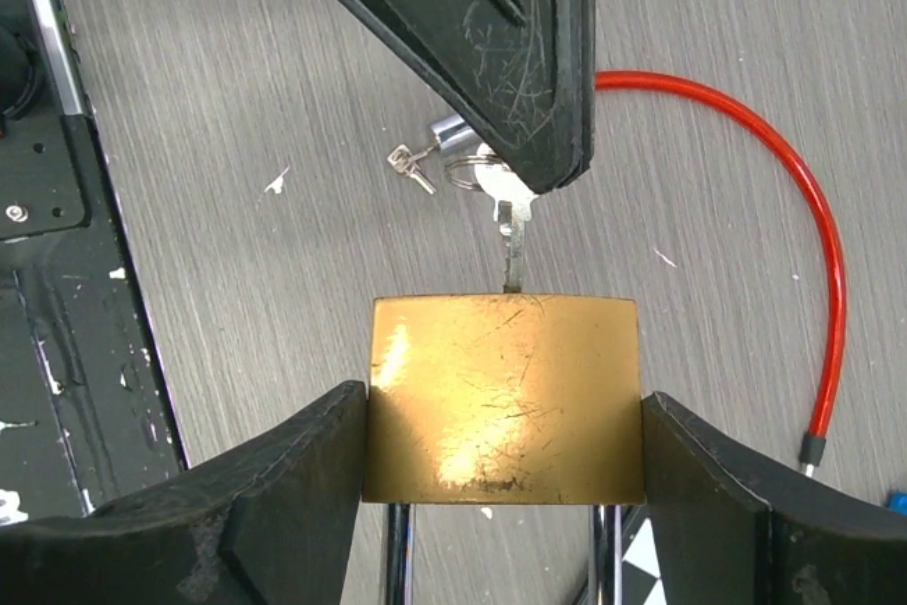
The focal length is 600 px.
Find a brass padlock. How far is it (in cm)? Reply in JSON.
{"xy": [504, 398], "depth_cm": 14.1}
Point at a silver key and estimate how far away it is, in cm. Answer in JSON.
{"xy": [500, 182], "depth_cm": 14.7}
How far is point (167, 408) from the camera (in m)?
0.403
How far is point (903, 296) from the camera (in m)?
0.540
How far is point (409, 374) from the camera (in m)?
0.145
